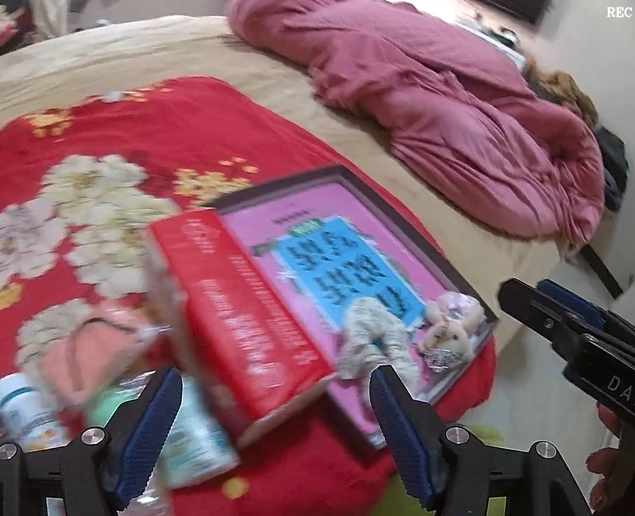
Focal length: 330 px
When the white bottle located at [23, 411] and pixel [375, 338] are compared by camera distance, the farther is pixel [375, 338].
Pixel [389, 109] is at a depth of 57.6 cm.
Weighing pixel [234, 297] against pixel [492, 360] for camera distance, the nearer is pixel [234, 297].
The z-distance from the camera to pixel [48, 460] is 5.2 cm.
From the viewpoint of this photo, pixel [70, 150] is 39.3 cm away.
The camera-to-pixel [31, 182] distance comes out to 33.3 cm.
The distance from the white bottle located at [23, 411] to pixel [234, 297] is 19.4 cm.
